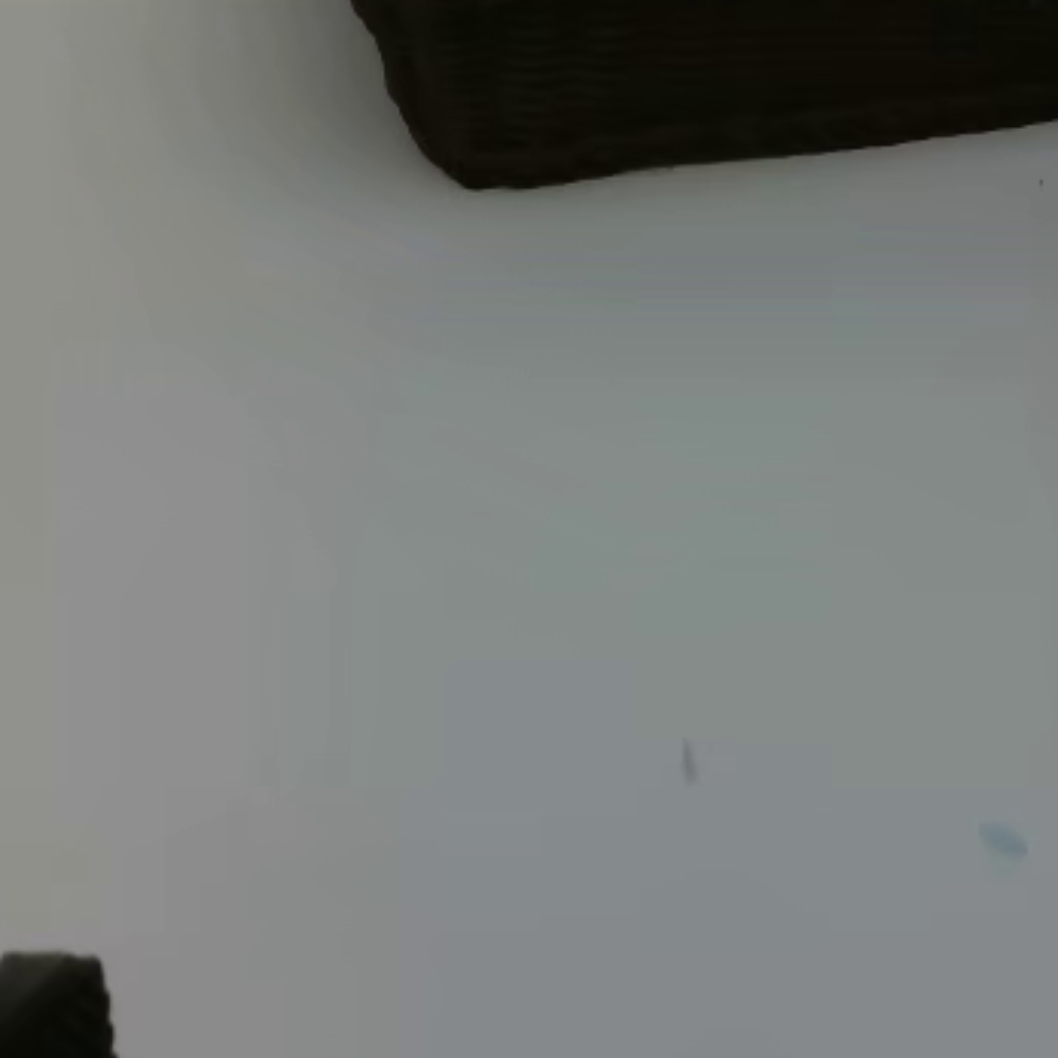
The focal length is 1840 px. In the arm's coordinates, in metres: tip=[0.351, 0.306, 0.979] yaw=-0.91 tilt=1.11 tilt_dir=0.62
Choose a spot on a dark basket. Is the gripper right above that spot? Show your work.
Dark basket: at (821, 25)
Going straight down, the gripper lands: below the image
Gap right in the image ~ 0.055 m
Gap up in the image ~ 0.361 m
Image right, in the arm's axes = (cos(yaw), sin(yaw)) = (cos(-0.91), sin(-0.91)) = (0.614, -0.790)
Image up, in the arm's axes = (-sin(yaw), cos(yaw)) = (0.790, 0.614)
Move = gap right * image right + gap up * image up = 0.055 * (0.614, -0.790) + 0.361 * (0.790, 0.614) = (0.319, 0.178) m
Goal = tip + move = (0.351, 0.306) + (0.319, 0.178) = (0.670, 0.484) m
Distance to move = sqrt(0.319**2 + 0.178**2) = 0.365 m
Lined up (within 0.02 m)? 0.365 >= 0.02, so no
